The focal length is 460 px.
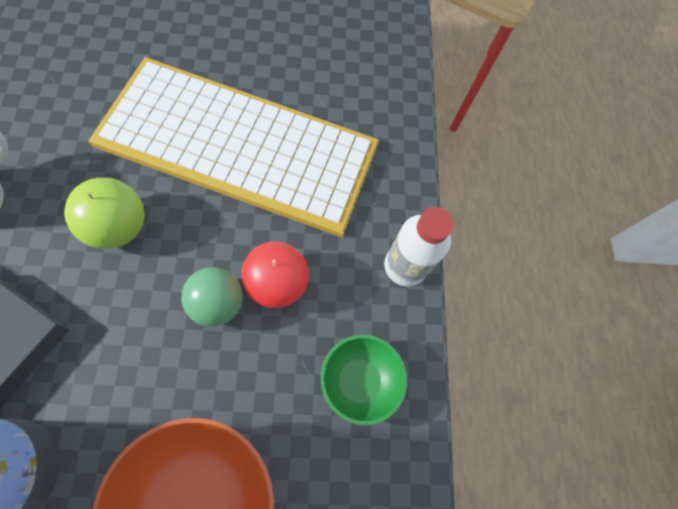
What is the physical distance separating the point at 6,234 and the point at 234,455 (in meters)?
0.328

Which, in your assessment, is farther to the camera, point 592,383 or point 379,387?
point 592,383

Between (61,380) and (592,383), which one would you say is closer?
(61,380)

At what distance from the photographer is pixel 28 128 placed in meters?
0.516

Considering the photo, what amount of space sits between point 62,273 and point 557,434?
125.1cm

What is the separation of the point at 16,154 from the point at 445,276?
3.631 feet

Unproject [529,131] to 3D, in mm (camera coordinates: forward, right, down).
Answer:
(1580, 654, -422)

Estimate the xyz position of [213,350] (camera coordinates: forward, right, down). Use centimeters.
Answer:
(45.0, -12.4, 9.5)

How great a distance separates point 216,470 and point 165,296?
174 mm

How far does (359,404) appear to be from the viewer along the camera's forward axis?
1.446 ft

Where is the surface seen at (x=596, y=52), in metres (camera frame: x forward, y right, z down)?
(1.742, 0.975, -0.766)

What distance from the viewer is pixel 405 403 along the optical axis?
45.0cm

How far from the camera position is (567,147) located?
1571 millimetres

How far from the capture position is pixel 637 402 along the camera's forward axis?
128.5cm

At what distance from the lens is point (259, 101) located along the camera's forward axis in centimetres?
54.2

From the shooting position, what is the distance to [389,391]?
44.2 cm

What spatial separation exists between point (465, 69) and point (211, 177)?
1.421 metres

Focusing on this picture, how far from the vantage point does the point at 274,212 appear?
1.657 ft

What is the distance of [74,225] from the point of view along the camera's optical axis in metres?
0.426

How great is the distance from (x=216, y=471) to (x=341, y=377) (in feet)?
0.461
